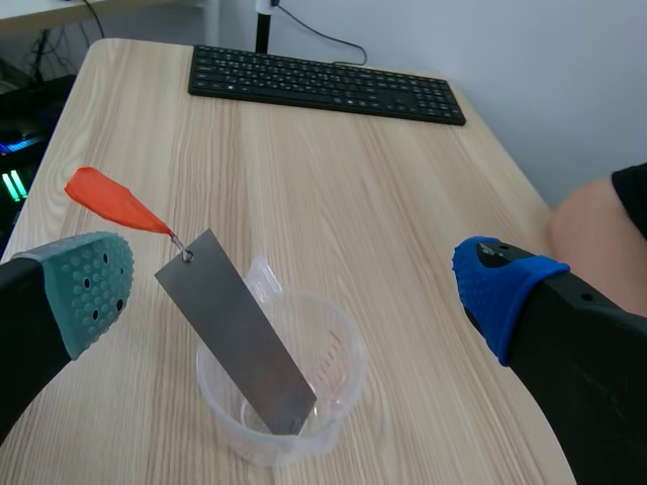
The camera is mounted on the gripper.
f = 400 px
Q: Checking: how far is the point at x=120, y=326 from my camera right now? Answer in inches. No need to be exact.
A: 12 inches
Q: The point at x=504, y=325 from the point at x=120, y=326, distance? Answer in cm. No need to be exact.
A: 29 centimetres
